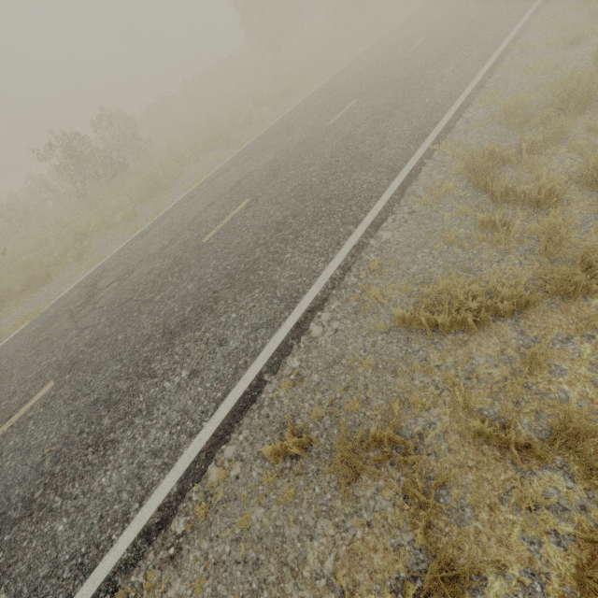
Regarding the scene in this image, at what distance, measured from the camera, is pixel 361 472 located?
10.2ft

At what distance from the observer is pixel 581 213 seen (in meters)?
4.42

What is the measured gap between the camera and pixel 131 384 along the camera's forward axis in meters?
4.92

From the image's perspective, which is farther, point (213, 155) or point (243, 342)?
point (213, 155)

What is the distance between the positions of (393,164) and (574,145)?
312 centimetres

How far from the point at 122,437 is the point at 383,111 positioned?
10.1 metres

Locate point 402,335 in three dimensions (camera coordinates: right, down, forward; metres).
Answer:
(1.41, 0.51, 4.10)

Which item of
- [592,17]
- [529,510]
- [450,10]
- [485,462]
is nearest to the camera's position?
[529,510]

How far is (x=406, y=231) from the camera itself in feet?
17.9

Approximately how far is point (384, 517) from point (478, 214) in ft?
14.6

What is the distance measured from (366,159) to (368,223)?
8.35 ft

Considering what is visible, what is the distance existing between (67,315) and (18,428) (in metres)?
2.95

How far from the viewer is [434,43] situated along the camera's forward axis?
1150 cm

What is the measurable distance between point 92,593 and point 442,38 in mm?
17413

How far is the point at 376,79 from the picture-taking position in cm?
1095

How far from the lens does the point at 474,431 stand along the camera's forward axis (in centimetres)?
294

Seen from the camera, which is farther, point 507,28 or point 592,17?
point 507,28

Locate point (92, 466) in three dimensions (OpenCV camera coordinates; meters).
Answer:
(-2.87, 2.33, 4.15)

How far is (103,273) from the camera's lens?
8250 mm

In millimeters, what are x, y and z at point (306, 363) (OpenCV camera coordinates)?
(115, 938, 4320)

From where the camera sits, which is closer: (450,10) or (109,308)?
(109,308)

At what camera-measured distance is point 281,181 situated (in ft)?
26.2

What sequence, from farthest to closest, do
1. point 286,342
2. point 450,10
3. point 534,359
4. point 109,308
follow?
point 450,10 → point 109,308 → point 286,342 → point 534,359
